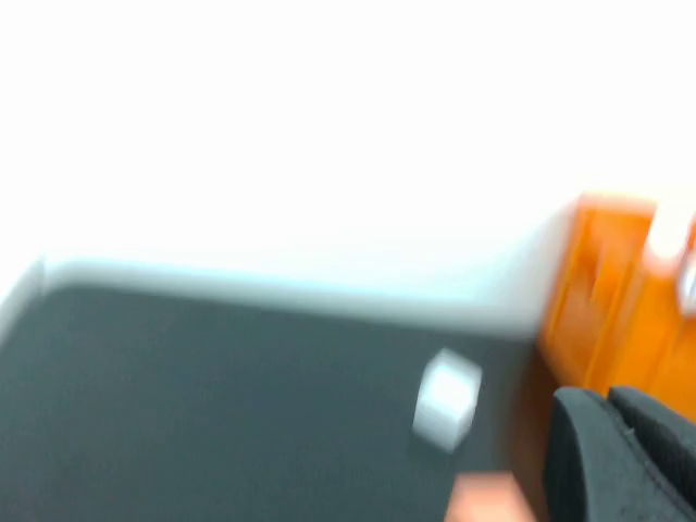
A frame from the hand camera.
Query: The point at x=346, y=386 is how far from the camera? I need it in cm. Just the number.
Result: 54.2
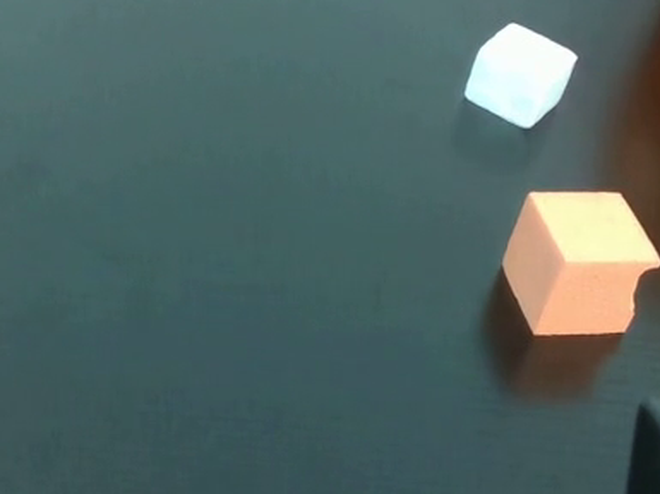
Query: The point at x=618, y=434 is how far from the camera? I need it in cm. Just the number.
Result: 35.8
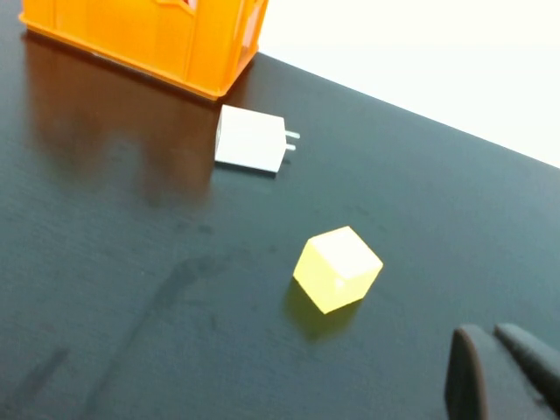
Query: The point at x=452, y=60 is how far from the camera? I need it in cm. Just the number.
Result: 55.0
